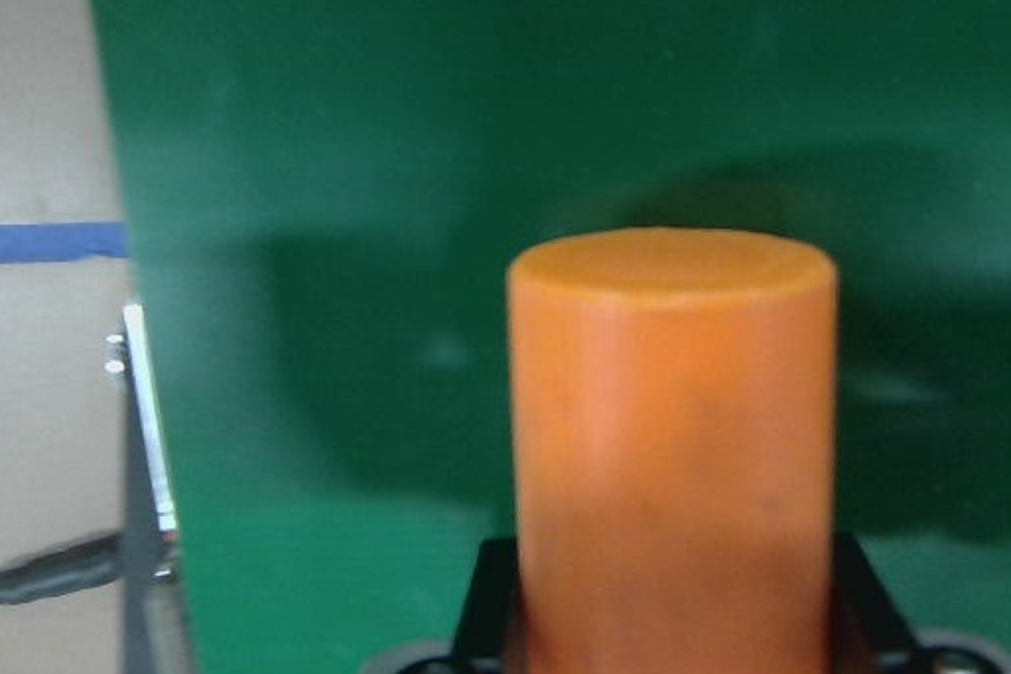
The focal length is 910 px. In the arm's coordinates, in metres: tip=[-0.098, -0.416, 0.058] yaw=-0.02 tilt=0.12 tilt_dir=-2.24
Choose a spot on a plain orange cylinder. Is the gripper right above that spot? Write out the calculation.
Plain orange cylinder: pixel (674, 349)
Spot straight below the gripper: (665, 587)
Offset right in the picture ≈ 0.002 m
Offset up in the picture ≈ 0.054 m
Picture right, in the arm's axes = (cos(yaw), sin(yaw)) = (cos(-0.02), sin(-0.02)) = (1.000, -0.020)
Picture up, in the arm's axes = (-sin(yaw), cos(yaw)) = (0.020, 1.000)
Move = offset right × picture right + offset up × picture up = 0.002 × (1.000, -0.020) + 0.054 × (0.020, 1.000) = (0.003, 0.054) m
Goal = tip + move = (-0.098, -0.416) + (0.003, 0.054) = (-0.095, -0.362) m
Length of the move = √(0.003² + 0.054²) = 0.054 m
Lined up (within 0.02 m)? 0.054 ≥ 0.02, so no
